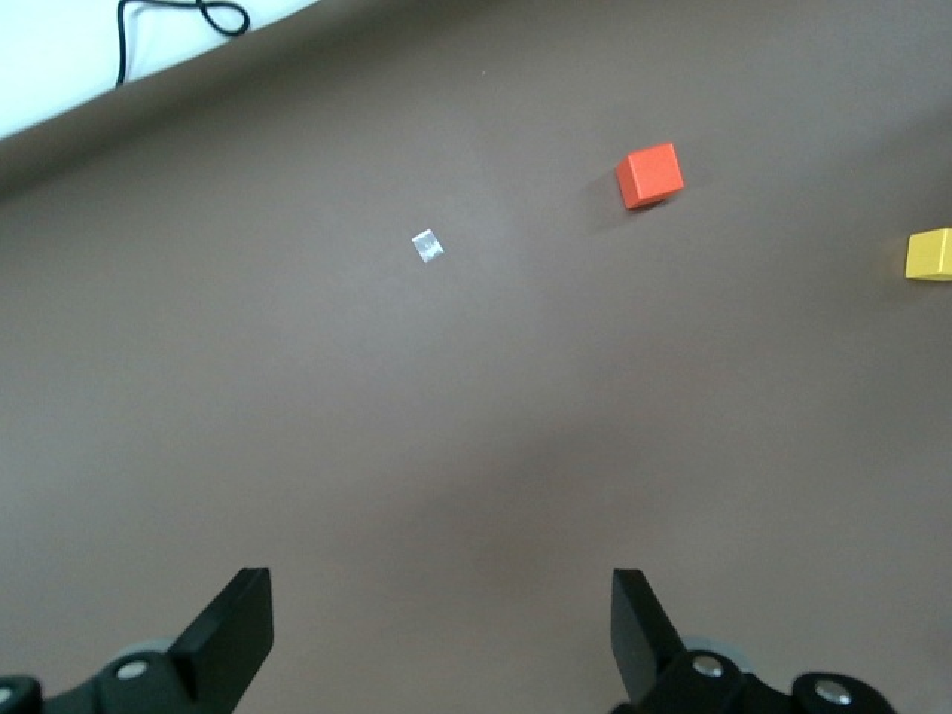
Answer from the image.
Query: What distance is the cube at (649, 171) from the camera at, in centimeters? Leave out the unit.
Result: 59.2
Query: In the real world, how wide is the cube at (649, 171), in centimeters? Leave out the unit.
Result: 6.3
